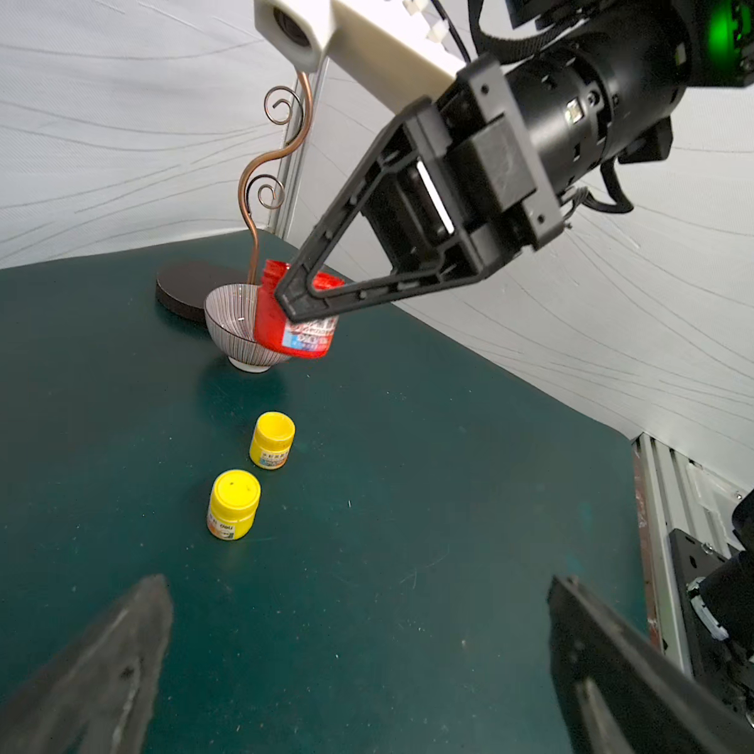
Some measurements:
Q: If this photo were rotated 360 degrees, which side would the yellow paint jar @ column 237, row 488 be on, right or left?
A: left
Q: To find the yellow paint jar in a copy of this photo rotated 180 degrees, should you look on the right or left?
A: right
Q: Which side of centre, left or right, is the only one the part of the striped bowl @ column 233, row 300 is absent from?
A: right
